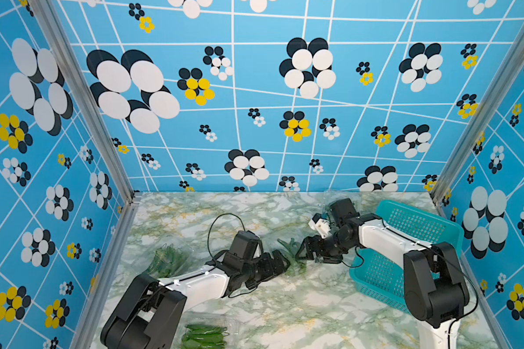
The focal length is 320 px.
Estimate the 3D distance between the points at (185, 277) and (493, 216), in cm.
93.0
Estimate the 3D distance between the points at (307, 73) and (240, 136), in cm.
29.5
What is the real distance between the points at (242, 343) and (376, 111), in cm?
80.0
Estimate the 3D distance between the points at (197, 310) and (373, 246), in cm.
52.8
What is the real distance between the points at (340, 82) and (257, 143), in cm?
32.4
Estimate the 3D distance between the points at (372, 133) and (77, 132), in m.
0.920
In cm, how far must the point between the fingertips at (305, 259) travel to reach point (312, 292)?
10.1
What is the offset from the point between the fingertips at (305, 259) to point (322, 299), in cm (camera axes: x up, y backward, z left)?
-11.7, 3.2, -4.5
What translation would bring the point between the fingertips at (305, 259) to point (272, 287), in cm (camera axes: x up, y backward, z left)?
-8.4, 0.5, 10.0
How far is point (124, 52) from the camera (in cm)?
86.9
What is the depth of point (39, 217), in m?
0.778
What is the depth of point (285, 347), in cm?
86.9
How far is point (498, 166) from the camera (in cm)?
95.3
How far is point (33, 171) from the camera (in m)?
0.773
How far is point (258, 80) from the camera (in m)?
0.935
